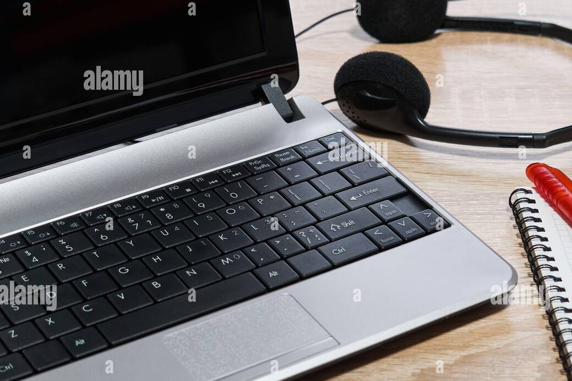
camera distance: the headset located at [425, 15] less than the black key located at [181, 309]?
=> no
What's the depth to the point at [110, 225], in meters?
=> Roughly 0.527 m from the viewpoint.
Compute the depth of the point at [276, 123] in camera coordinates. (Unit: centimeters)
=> Looks like 60.0 cm.
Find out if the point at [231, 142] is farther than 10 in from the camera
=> yes
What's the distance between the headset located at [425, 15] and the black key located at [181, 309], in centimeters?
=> Just about 32.6 cm.
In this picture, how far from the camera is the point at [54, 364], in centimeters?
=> Looks like 45.9 cm.
